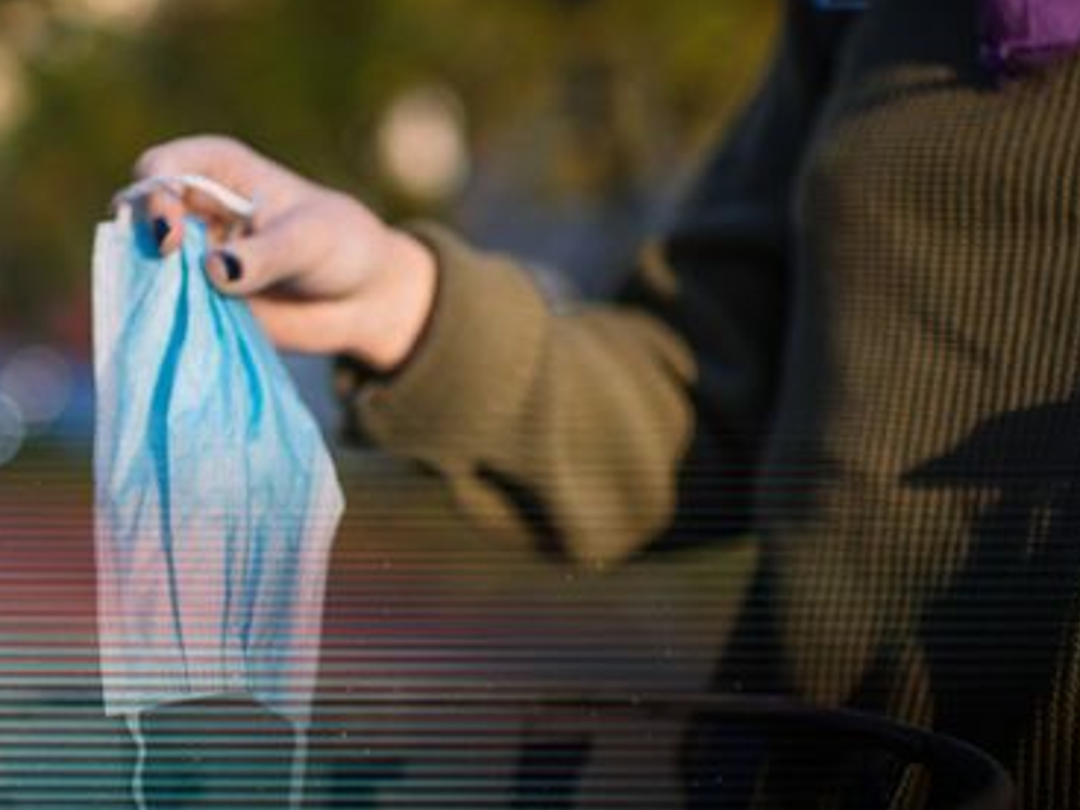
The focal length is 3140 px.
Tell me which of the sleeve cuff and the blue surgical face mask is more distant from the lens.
the sleeve cuff

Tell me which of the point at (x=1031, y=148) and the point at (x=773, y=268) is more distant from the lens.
the point at (x=773, y=268)

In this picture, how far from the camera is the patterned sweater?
1.16m

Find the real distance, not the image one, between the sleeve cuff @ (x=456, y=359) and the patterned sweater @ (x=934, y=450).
0.21m

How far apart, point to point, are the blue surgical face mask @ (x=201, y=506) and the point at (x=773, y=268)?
0.41m

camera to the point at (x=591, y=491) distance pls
1.32m

